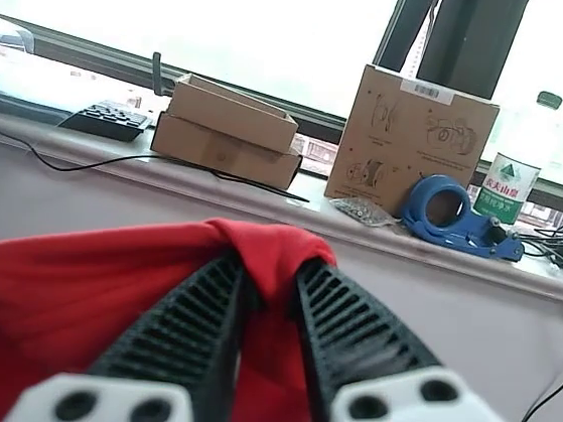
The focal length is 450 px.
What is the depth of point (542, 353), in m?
0.67
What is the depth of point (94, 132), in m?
0.65
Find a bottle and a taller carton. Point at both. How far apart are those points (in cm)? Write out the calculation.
Bottle: at (513, 175), depth ≈ 66.3 cm
Taller carton: at (417, 140), depth ≈ 65.7 cm
Offset in the image plane ≈ 14.9 cm
Depth offset = 66.3 - 65.7 = 0.6 cm
Total distance = √(offset in the image plane² + depth offset²) = √(14.9² + 0.6²) = 14.9 cm
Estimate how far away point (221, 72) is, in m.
1.03
